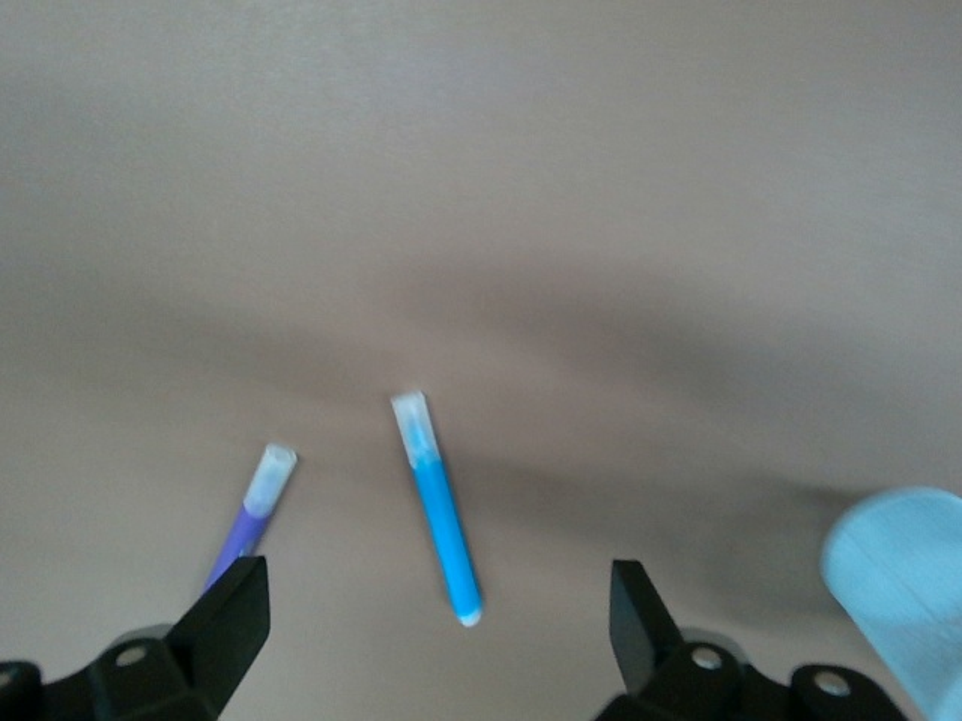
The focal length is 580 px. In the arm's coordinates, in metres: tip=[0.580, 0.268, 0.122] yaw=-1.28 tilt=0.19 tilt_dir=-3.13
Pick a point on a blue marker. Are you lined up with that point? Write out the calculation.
Blue marker: pixel (441, 509)
Going straight down, the gripper lands at: (473, 408)
Error right in the picture ≈ -0.017 m
Error up in the picture ≈ -0.052 m
Picture right, in the arm's axes = (cos(yaw), sin(yaw)) = (cos(-1.28), sin(-1.28)) = (0.287, -0.958)
Picture up, in the arm's axes = (-sin(yaw), cos(yaw)) = (0.958, 0.287)
Move = error right × picture right + error up × picture up = -0.017 × (0.287, -0.958) + (-0.052) × (0.958, 0.287) = (-0.055, 0.001) m
New position = tip + move = (0.580, 0.268) + (-0.055, 0.001) = (0.525, 0.269) m
Distance to move = √((-0.055)² + 0.001²) = 0.055 m
Lined up (within 0.02 m)? 0.055 ≥ 0.02, so no
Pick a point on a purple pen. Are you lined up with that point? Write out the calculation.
Purple pen: pixel (247, 526)
Going straight down, the gripper lands at: (473, 408)
Error right in the picture ≈ -0.118 m
Error up in the picture ≈ -0.063 m
Picture right, in the arm's axes = (cos(yaw), sin(yaw)) = (cos(-1.28), sin(-1.28)) = (0.287, -0.958)
Picture up, in the arm's axes = (-sin(yaw), cos(yaw)) = (0.958, 0.287)
Move = error right × picture right + error up × picture up = -0.118 × (0.287, -0.958) + (-0.063) × (0.958, 0.287) = (-0.094, 0.095) m
New position = tip + move = (0.580, 0.268) + (-0.094, 0.095) = (0.486, 0.363) m
Distance to move = √((-0.094)² + 0.095²) = 0.134 m
Lined up (within 0.02 m)? 0.134 ≥ 0.02, so no
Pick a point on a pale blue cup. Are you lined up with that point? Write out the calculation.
Pale blue cup: pixel (904, 579)
Going straight down, the gripper lands at: (473, 408)
Error right in the picture ≈ 0.189 m
Error up in the picture ≈ -0.060 m
Picture right, in the arm's axes = (cos(yaw), sin(yaw)) = (cos(-1.28), sin(-1.28)) = (0.287, -0.958)
Picture up, in the arm's axes = (-sin(yaw), cos(yaw)) = (0.958, 0.287)
Move = error right × picture right + error up × picture up = 0.189 × (0.287, -0.958) + (-0.060) × (0.958, 0.287) = (-0.003, -0.198) m
New position = tip + move = (0.580, 0.268) + (-0.003, -0.198) = (0.577, 0.070) m
Distance to move = √((-0.003)² + (-0.198)²) = 0.198 m
Lined up (within 0.02 m)? 0.198 ≥ 0.02, so no
